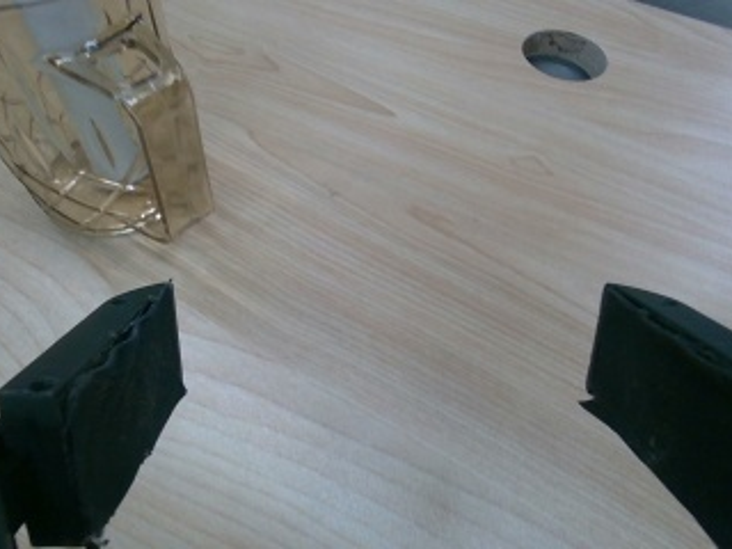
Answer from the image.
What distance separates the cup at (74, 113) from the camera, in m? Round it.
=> Depth: 0.15 m.
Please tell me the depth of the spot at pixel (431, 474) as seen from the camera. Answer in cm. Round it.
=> Around 17 cm.
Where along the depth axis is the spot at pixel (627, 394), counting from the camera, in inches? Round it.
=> About 3 in.
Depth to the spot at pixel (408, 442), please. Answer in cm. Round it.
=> I'd estimate 17 cm.
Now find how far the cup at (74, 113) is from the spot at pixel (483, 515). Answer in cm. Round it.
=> About 18 cm.
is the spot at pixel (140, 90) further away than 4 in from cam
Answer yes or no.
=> yes
